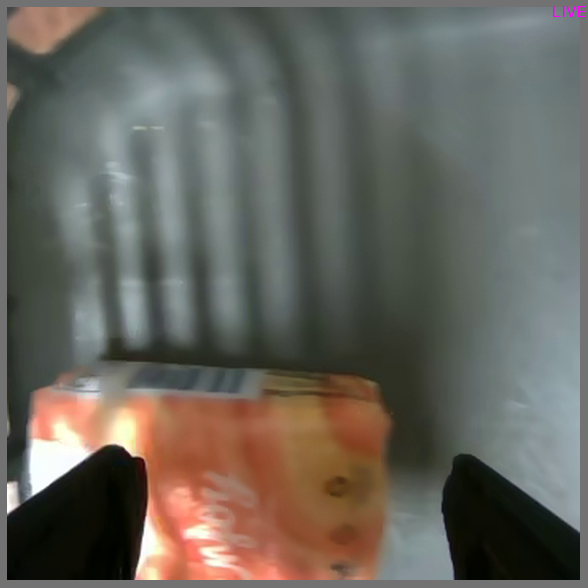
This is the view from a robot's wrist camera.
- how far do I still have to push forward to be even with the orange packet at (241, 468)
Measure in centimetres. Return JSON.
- {"answer_cm": 0.5}
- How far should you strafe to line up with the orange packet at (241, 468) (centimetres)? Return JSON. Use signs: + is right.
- {"right_cm": -0.9}
